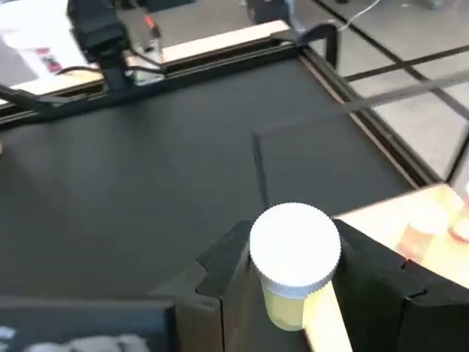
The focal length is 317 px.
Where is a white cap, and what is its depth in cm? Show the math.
Pixel: (296, 243)
Edge pixels: (294, 204), (294, 298)
Span in pixels = 298 - 204 = 94 px
Actual span: about 2.8 cm
Distance from the camera = focal length * actual span / span in pixels = 317 * 2.8 / 94 = 9.4 cm
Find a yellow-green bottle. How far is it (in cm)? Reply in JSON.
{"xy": [287, 292], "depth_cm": 8.7}
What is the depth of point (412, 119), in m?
1.728
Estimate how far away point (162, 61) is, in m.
0.653
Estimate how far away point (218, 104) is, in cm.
55.6
